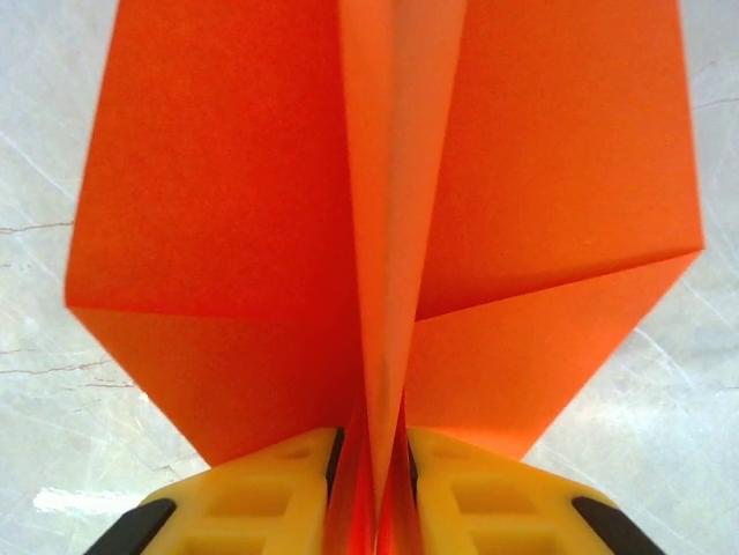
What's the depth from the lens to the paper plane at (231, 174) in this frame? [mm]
83
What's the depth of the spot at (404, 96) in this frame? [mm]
74
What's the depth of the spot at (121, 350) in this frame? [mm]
92
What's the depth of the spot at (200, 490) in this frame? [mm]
66
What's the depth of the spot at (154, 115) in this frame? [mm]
79
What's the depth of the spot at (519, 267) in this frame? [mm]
87
